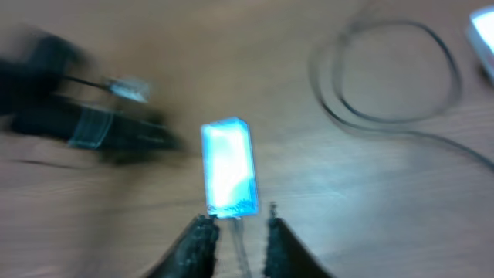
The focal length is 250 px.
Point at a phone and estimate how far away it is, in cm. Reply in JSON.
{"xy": [232, 200], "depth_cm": 39.9}
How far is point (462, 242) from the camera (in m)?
0.298
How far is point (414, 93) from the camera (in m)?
0.370
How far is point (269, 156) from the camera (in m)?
0.411
